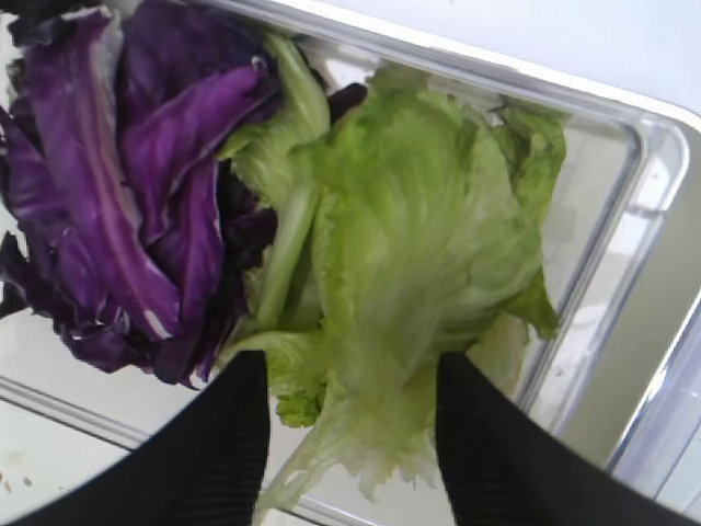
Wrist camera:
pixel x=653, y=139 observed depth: 4.7in.
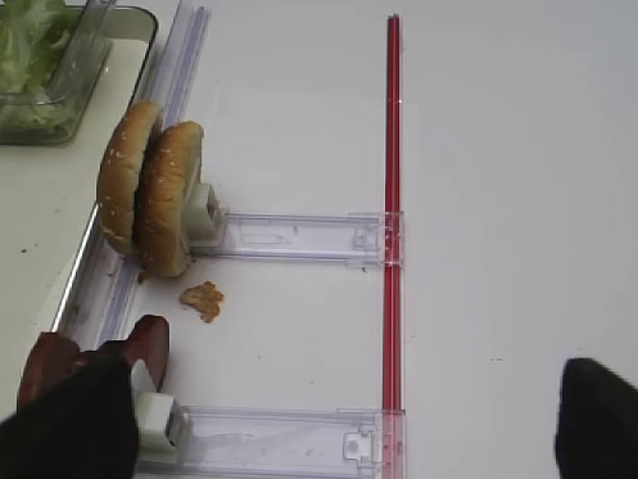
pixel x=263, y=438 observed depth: 13.0in.
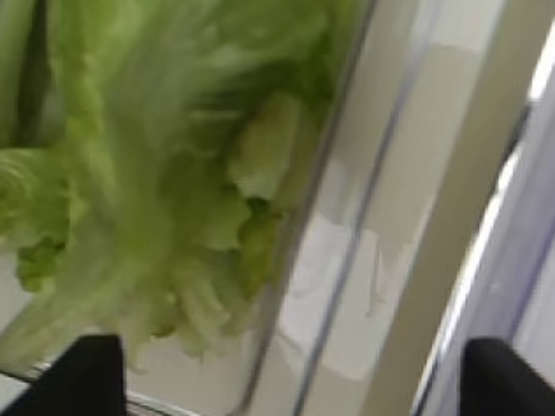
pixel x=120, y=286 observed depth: 7.5in.
